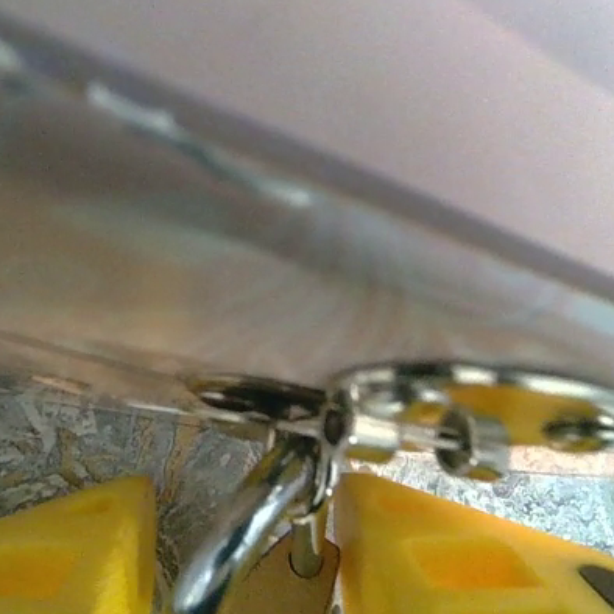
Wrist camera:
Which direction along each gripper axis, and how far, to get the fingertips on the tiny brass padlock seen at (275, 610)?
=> Right by 0.6 centimeters, down by 1.8 centimeters, back by 0.4 centimeters
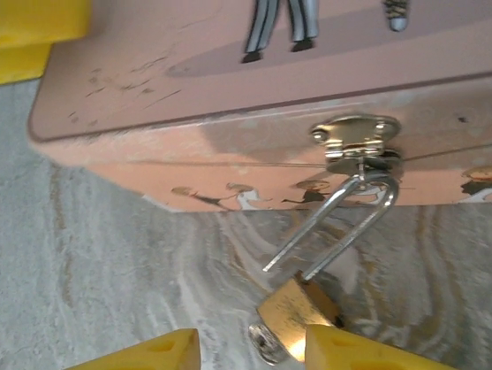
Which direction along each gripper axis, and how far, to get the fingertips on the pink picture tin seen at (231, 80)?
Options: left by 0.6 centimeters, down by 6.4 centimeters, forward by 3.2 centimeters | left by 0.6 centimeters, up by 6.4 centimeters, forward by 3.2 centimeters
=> left by 0.6 centimeters, up by 6.4 centimeters, forward by 3.2 centimeters
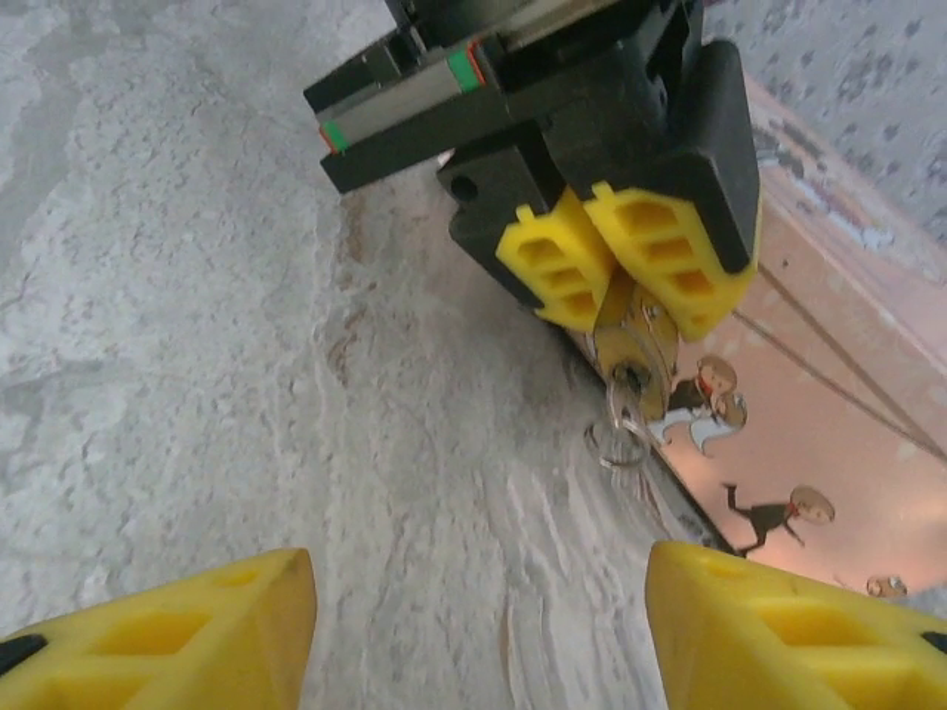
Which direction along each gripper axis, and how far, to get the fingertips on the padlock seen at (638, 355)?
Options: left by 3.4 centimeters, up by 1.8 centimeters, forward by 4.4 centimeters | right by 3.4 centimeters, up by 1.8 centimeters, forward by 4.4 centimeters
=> right by 3.4 centimeters, up by 1.8 centimeters, forward by 4.4 centimeters
